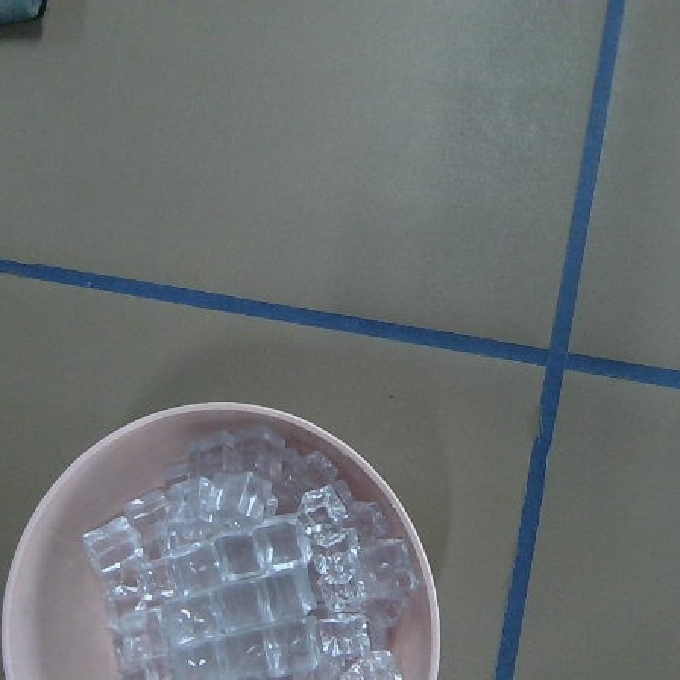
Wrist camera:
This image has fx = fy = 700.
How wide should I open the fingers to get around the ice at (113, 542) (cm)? approximately 2.8 cm
